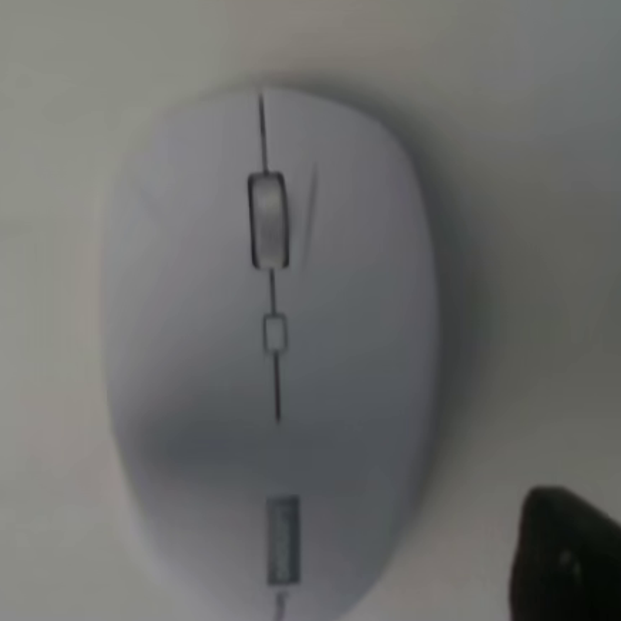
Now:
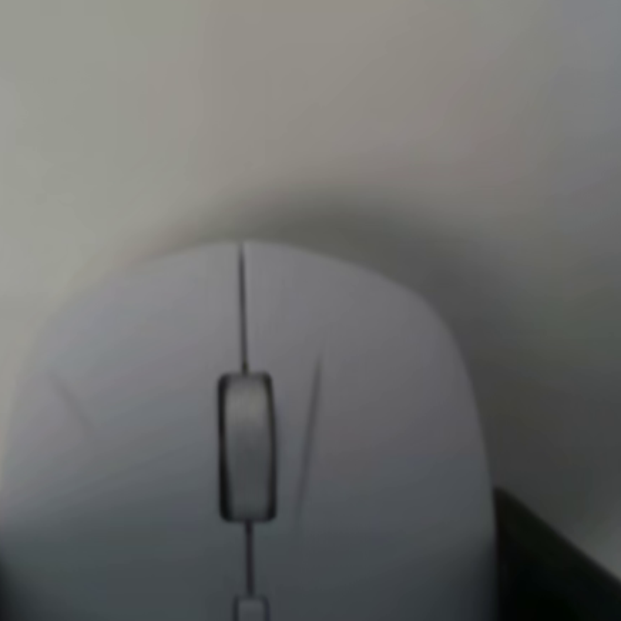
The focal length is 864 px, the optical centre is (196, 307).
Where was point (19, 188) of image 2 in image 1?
[118, 75]
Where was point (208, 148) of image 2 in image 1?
[257, 47]
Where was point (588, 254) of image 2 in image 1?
[533, 130]
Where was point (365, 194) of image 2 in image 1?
[371, 83]
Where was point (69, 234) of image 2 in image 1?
[153, 110]
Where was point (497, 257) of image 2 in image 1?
[467, 132]
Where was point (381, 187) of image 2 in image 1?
[382, 78]
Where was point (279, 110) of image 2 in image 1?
[310, 19]
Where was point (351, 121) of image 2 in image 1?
[361, 28]
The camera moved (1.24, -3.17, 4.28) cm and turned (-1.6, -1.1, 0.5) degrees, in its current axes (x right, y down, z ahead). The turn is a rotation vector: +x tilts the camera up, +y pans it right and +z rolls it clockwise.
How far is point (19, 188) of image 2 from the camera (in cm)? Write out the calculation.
In image 1: (118, 75)
Lens distortion: small
With the camera's turn undone = (118, 75) rotated by (1.6, 1.1, -0.5) degrees = (132, 50)
Parallax in y = 50 − 188 = -138 px
Pixels from centre = 50 − 307 = -257 px
Depth = (focal length × move down − pixels from centre × move ahead) ÷ parallax = (864 × (-3.17) − (-257) × 4.28) ÷ (-138) = (-2738.88 − (-1099.96)) ÷ (-138) = -1638.92 ÷ (-138) = 11.9 cm
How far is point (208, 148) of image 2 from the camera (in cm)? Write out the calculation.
In image 1: (257, 47)
Lens distortion: small
With the camera's turn undone = (257, 47) rotated by (1.6, 1.1, -0.5) degrees = (272, 19)
Parallax in y = 19 − 148 = -129 px
Pixels from centre = 19 − 307 = -288 px
Depth = (focal length × move down − pixels from centre × move ahead) ÷ parallax = (864 × (-3.17) − (-288) × 4.28) ÷ (-129) = (-2738.88 − (-1232.64)) ÷ (-129) = -1506.24 ÷ (-129) = 11.7 cm
